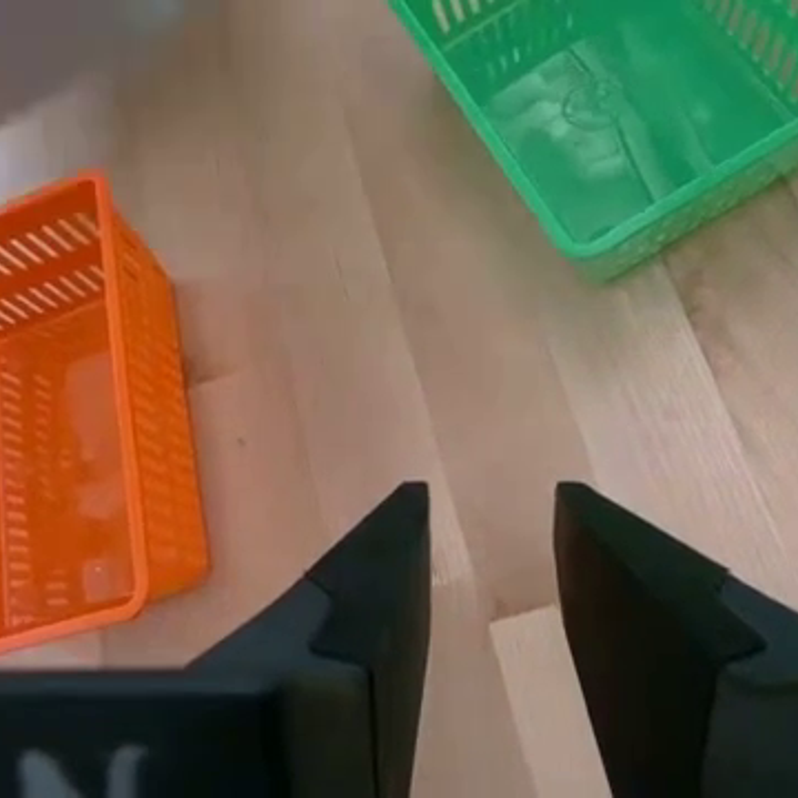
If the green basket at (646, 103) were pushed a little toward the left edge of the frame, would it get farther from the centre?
No.
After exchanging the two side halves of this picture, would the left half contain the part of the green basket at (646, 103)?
Yes.
